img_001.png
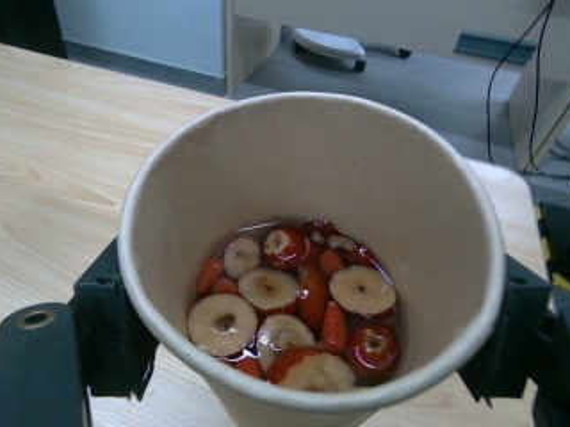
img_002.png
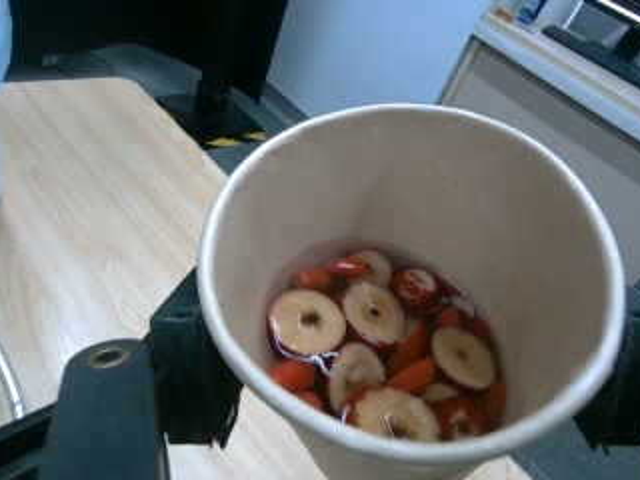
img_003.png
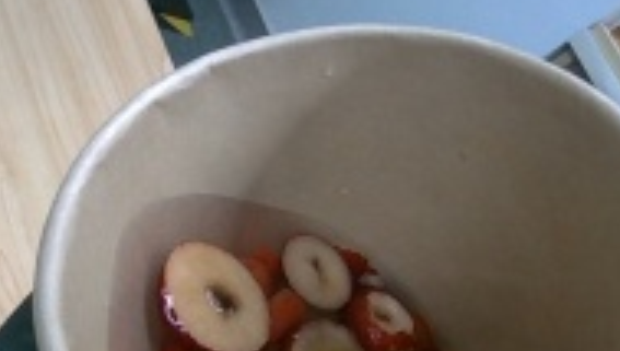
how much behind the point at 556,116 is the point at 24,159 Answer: 31.8 cm
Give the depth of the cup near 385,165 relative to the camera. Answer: 11.8 cm
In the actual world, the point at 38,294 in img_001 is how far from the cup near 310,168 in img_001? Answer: 20.3 cm
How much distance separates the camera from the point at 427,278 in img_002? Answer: 12.2 cm
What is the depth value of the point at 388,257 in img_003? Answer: 13.3 cm
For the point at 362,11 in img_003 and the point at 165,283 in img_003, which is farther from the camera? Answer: the point at 362,11 in img_003
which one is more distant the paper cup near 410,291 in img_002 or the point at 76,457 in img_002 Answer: the paper cup near 410,291 in img_002
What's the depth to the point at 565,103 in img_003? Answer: 9.2 cm
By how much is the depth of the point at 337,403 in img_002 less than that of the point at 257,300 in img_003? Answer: 2.0 cm
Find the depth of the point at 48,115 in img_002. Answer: 53.1 cm
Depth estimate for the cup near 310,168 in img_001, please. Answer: 11.9 cm
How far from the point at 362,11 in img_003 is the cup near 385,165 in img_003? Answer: 160.7 cm
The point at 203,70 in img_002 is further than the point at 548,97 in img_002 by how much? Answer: 45.6 cm
